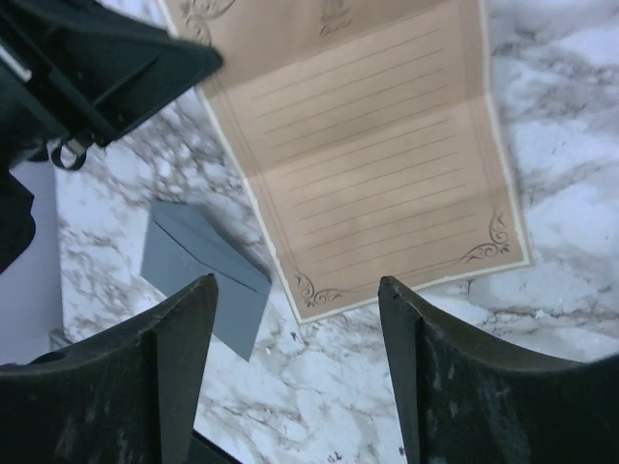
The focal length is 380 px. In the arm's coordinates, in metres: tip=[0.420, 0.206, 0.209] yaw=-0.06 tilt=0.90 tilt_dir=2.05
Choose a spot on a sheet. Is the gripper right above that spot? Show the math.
Sheet: at (351, 106)
Where the gripper would land: (427, 232)
Gap right in the picture ≈ -0.040 m
Gap up in the picture ≈ 0.091 m
Picture right, in the arm's axes = (cos(yaw), sin(yaw)) = (cos(-0.06), sin(-0.06)) = (0.998, -0.060)
Picture up, in the arm's axes = (-sin(yaw), cos(yaw)) = (0.060, 0.998)
Move = gap right · picture right + gap up · picture up = -0.040 · (0.998, -0.060) + 0.091 · (0.060, 0.998) = (-0.034, 0.093) m
Goal = tip + move = (0.420, 0.206) + (-0.034, 0.093) = (0.386, 0.299) m
Length of the move = √((-0.034)² + 0.093²) = 0.099 m
Lined up (within 0.02 m)? 0.099 ≥ 0.02, so no
